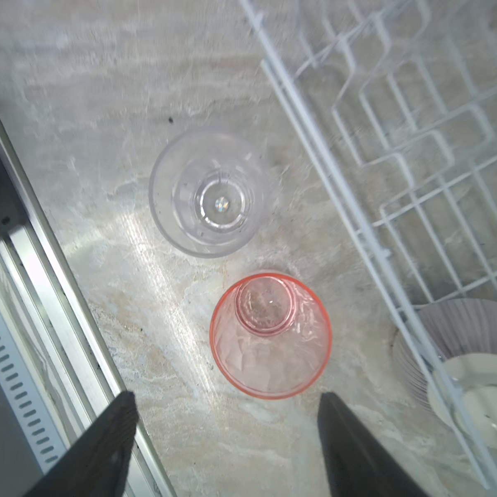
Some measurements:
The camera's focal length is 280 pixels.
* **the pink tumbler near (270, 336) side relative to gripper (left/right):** Right
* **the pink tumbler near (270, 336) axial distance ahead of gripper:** 15.3 cm
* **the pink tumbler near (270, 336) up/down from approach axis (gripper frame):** 11.5 cm down
